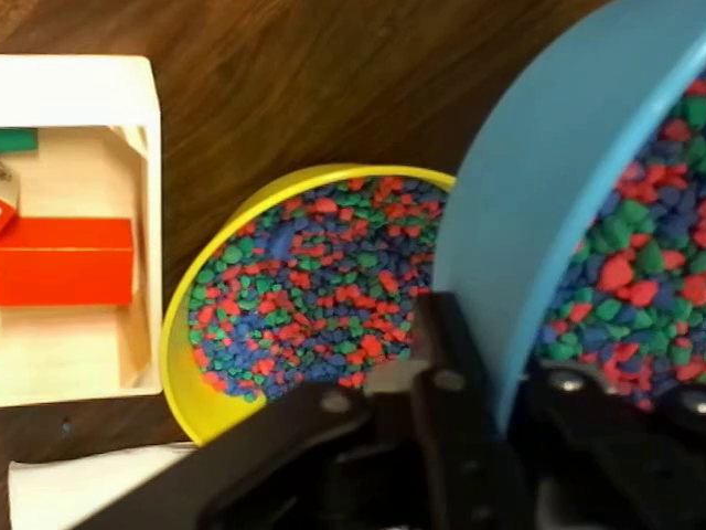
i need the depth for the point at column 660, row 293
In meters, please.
0.229
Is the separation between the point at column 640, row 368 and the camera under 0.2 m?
No.
